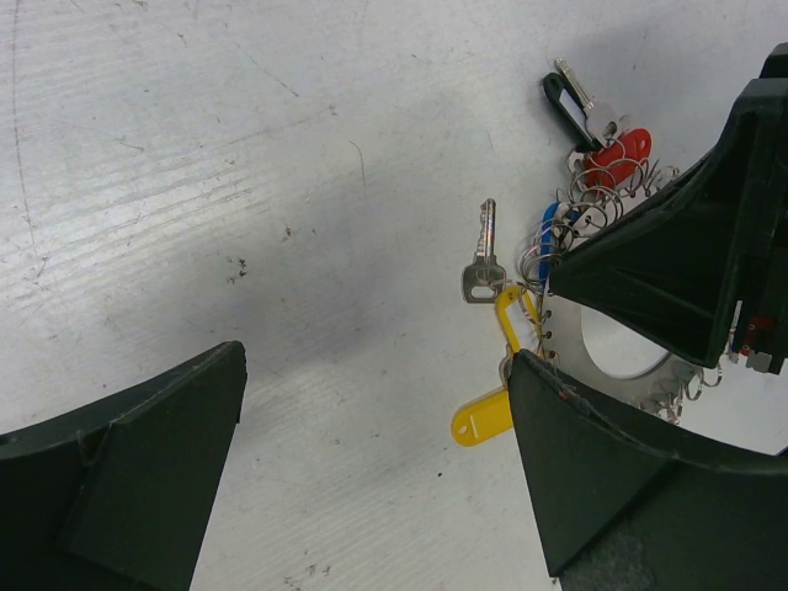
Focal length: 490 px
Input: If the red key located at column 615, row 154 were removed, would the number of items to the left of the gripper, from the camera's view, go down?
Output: no
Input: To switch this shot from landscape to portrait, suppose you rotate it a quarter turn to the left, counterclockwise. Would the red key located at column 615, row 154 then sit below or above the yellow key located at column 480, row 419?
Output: above
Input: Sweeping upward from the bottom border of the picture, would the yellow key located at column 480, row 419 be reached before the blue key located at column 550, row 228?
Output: yes
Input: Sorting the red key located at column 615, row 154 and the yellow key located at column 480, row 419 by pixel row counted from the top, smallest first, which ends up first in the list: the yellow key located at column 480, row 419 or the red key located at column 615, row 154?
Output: the red key
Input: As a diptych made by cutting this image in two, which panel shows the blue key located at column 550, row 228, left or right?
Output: right
